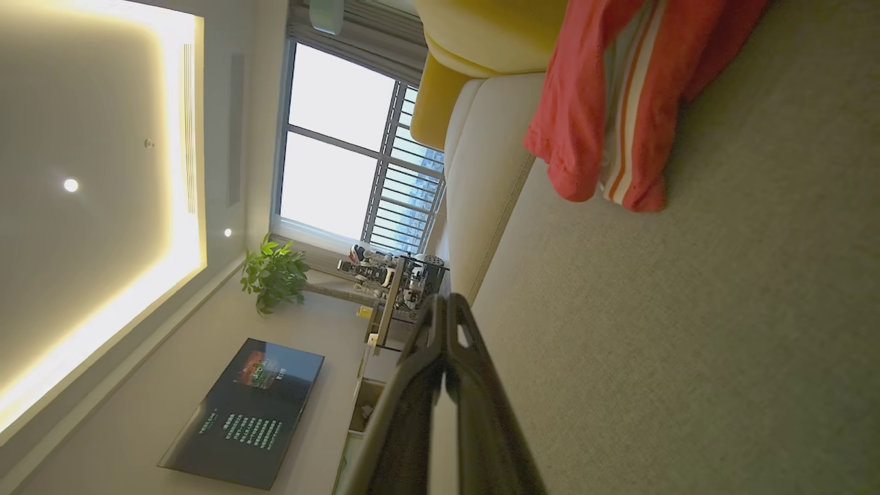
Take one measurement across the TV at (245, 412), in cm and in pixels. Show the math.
Physical span ≈ 74.8 cm
Endpoints: (205, 396), (293, 432)
Span in the image = √((293 - 205)² + (432 - 396)²) = 95 px
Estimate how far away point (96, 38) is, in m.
1.794
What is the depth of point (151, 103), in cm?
233.1
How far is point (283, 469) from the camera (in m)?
2.366
